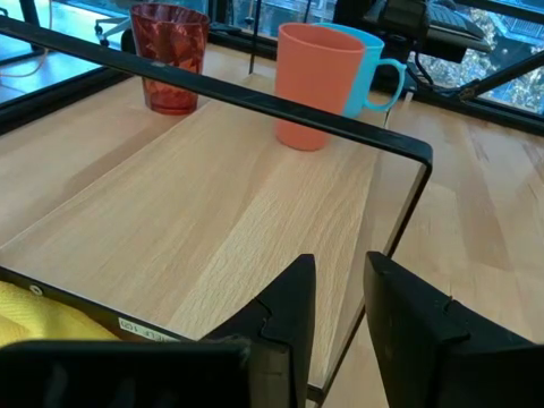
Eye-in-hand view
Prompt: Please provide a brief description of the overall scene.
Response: A black gripper is positioned near a wooden surface with a thin black frame around it. Several colourful drinking vessels stand towards the back, and a piece of yellow fabric is partly visible at the lower left. Behind them are large windows and some dark equipment.

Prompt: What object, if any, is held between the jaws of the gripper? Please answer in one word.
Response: Nothing

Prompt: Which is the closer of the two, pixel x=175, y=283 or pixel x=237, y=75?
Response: Pixel x=175, y=283.

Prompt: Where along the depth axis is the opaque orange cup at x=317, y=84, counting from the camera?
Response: Roughly 34.7 cm.

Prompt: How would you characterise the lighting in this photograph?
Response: Bright, with daylight through windows

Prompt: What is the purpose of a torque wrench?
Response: A torque wrench is used to tighten a fastener to a specified torque.

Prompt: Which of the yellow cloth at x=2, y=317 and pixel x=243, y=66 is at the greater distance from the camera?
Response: Pixel x=243, y=66.

